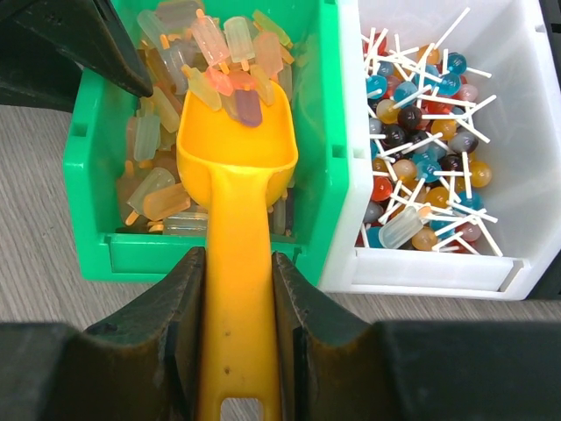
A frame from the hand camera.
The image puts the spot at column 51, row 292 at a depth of 20.1 cm.
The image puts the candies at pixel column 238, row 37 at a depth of 22.8 cm.
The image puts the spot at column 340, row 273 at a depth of 19.7 cm.
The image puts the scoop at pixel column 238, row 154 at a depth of 19.2 cm.
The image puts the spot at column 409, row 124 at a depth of 23.2 cm.
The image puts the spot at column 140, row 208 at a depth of 19.2 cm.
